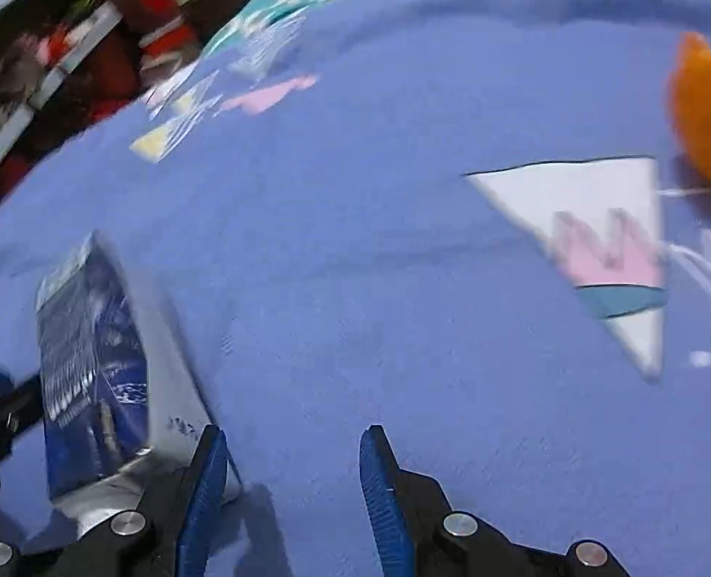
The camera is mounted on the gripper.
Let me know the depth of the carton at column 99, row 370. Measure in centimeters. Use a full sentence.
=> The distance between the lens and the carton at column 99, row 370 is 12.1 cm.
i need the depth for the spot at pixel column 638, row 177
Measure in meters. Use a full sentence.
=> From the lens, the spot at pixel column 638, row 177 is about 0.166 m away.
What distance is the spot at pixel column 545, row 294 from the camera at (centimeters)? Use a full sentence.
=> The camera is separated from the spot at pixel column 545, row 294 by 14.8 cm.
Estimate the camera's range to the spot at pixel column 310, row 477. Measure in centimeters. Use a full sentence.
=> The range from the camera to the spot at pixel column 310, row 477 is 13.3 cm.
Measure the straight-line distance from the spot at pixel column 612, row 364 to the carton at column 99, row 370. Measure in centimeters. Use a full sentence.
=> The vector from the spot at pixel column 612, row 364 to the carton at column 99, row 370 has a length of 16.2 cm.
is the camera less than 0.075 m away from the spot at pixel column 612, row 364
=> No.
